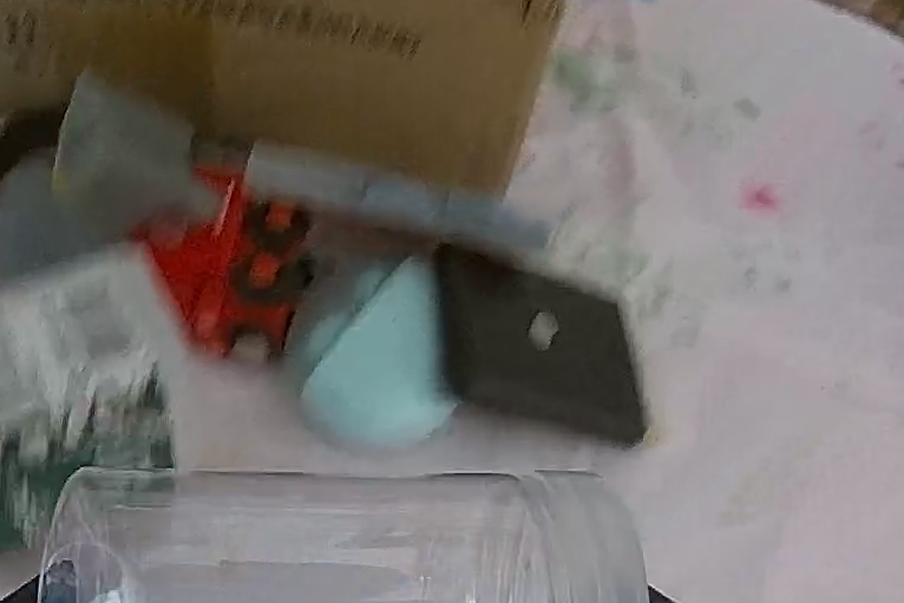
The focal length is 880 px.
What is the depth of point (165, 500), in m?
0.113
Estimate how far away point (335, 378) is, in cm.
23.1
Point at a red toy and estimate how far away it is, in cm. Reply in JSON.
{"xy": [237, 273], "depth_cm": 23.7}
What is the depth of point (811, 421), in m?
0.263
